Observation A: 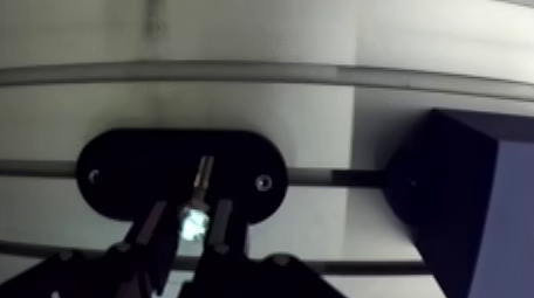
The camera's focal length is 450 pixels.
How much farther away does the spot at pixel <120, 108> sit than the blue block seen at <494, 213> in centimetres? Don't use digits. Six centimetres
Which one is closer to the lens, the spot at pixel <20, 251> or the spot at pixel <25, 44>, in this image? The spot at pixel <25, 44>
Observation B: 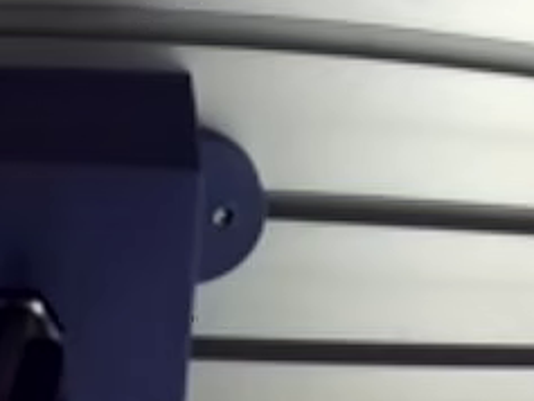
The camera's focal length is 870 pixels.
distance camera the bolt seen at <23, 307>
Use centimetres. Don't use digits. Seventeen centimetres
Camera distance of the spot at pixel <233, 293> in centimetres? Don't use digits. Twenty-six centimetres
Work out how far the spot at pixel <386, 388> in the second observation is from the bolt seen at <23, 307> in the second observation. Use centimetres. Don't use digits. Fifteen centimetres
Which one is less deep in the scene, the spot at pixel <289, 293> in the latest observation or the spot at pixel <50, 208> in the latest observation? The spot at pixel <50, 208> in the latest observation
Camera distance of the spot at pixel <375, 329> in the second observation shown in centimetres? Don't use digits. Twenty-seven centimetres
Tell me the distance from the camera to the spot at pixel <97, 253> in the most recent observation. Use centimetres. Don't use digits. Seventeen centimetres
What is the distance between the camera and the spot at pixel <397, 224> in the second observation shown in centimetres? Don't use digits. Twenty-six centimetres
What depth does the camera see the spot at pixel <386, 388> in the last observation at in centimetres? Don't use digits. Twenty-eight centimetres
